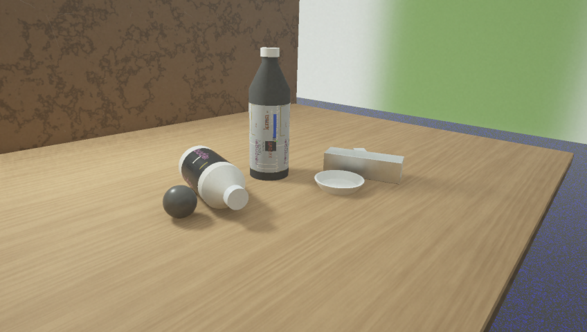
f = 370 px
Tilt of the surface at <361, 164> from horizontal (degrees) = 90 degrees
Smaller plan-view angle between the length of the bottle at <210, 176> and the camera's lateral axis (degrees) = 57 degrees
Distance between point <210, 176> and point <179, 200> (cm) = 5.1 centimeters
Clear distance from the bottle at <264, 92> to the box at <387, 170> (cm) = 6.4 centimeters
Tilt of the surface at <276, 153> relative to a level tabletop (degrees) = 90 degrees
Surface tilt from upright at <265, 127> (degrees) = 0 degrees
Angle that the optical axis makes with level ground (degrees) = 19 degrees
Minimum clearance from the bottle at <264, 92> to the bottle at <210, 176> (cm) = 5.6 centimeters
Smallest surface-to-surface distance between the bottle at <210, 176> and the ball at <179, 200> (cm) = 0.7 centimeters
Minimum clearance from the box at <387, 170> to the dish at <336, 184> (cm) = 1.6 centimeters
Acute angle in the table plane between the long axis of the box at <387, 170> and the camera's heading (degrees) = 69 degrees
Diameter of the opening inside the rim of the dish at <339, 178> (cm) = 7.5 centimeters
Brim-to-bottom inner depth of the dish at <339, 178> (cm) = 1.2 centimeters
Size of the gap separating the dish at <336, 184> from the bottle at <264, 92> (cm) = 5.6 centimeters
